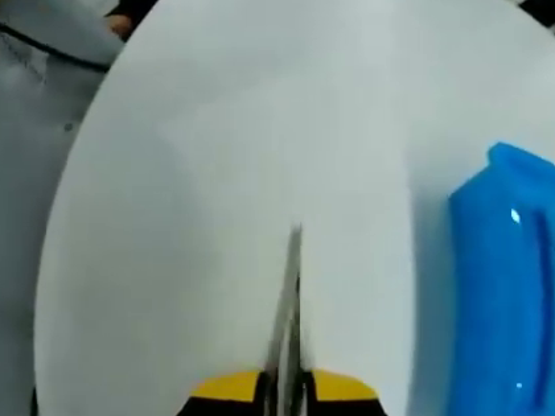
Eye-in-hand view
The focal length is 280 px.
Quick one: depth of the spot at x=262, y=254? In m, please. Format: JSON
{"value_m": 0.14}

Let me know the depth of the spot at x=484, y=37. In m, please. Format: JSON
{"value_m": 0.24}

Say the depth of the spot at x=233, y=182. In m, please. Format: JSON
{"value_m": 0.15}

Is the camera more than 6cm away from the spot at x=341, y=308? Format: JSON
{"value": true}

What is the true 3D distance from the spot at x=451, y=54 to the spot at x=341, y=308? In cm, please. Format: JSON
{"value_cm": 26}

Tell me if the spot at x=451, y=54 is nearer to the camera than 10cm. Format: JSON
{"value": false}

